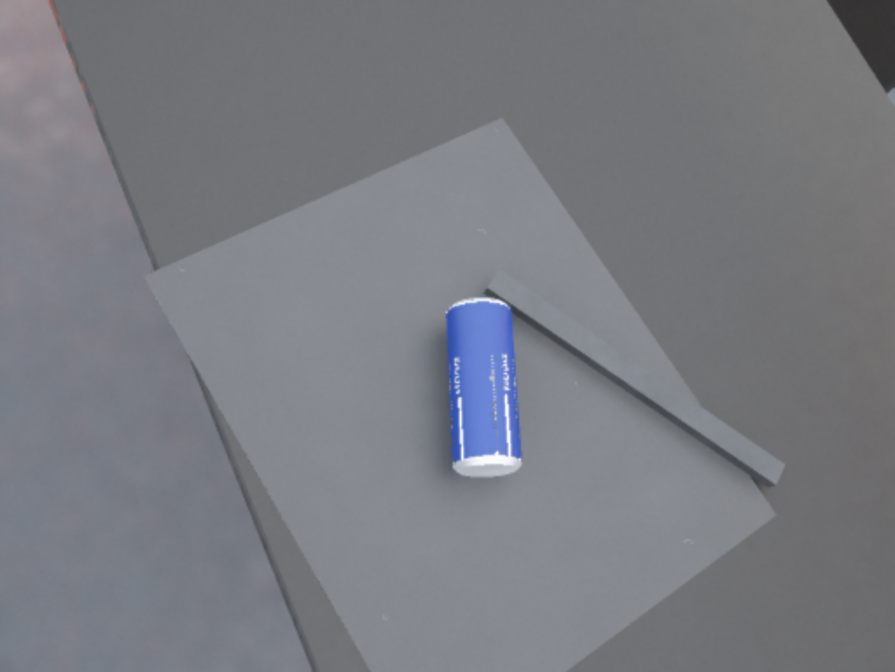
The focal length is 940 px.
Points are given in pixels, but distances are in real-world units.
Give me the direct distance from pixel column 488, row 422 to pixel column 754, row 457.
Roughly 0.25 metres.
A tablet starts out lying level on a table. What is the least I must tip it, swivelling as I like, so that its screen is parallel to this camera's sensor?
Roughly 25°.
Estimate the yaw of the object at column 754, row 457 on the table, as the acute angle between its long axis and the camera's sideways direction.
Roughly 32°.
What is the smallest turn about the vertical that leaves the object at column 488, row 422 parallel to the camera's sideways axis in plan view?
Roughly 88°.
